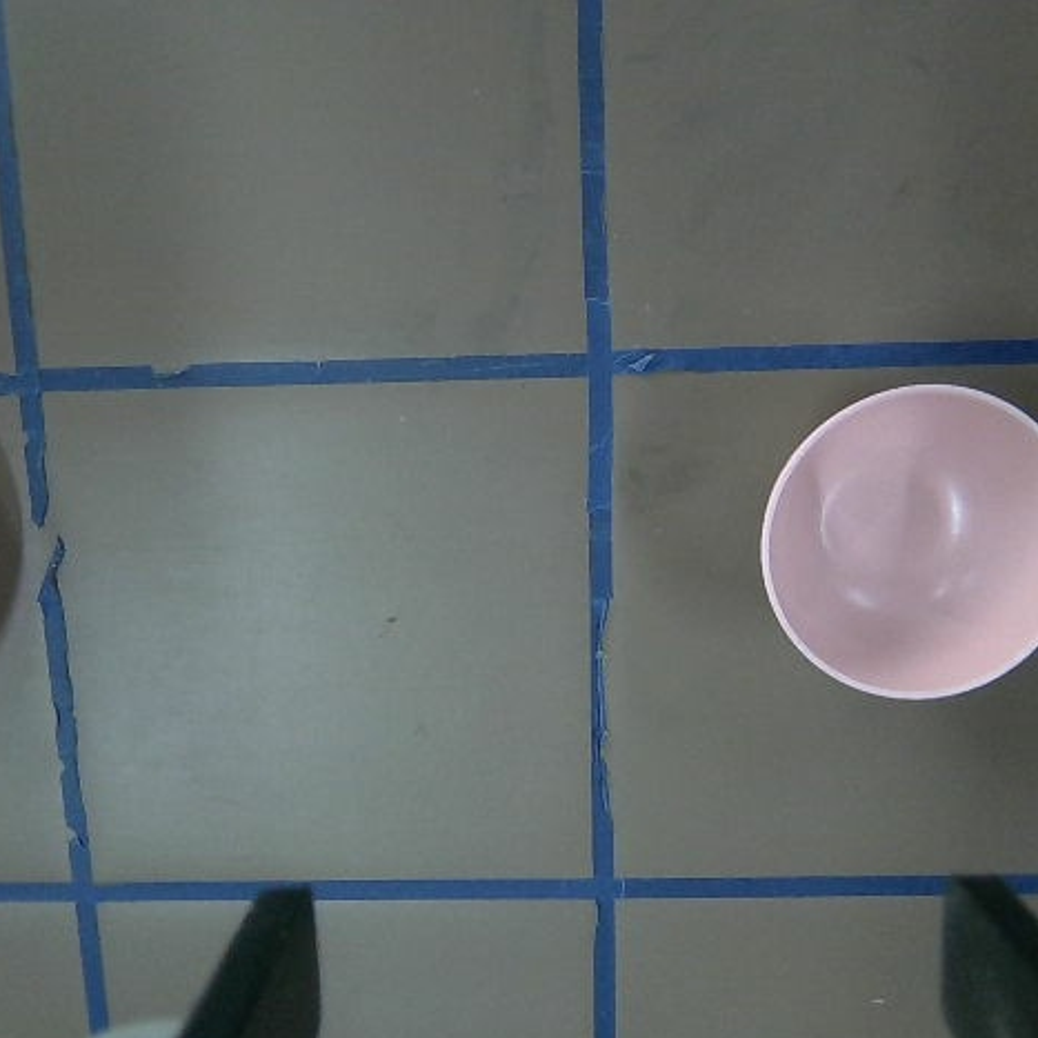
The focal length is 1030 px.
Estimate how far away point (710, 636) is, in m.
0.451
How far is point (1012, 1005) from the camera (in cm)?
12.4
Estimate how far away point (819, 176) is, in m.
0.413
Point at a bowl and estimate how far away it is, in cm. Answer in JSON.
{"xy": [925, 521], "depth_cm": 43.3}
